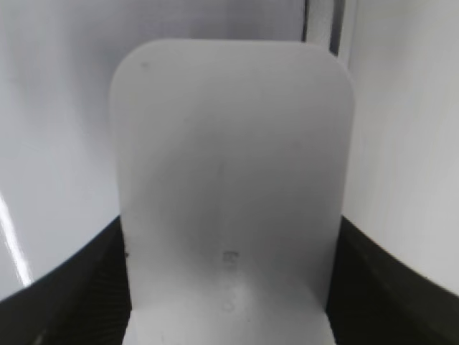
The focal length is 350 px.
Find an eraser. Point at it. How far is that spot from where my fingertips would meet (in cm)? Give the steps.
Where the fingertips would meet: at (227, 233), depth ≈ 12.1 cm
Eraser: at (229, 180), depth ≈ 9.4 cm
Ahead = object depth - fingertip depth = 9.4 - 12.1 = -2.7 cm
Right of the fingertips ≈ 0.1 cm
Down from the fingertips ≈ -2.0 cm
Total distance = sqrt(ahead^2 + right^2 + down^2) = sqrt((-2.7)^2 + 0.1^2 + (-2.0)^2) = 3.4 cm
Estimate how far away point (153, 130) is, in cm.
9.0
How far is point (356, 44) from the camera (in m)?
0.14
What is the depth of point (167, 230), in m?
0.10
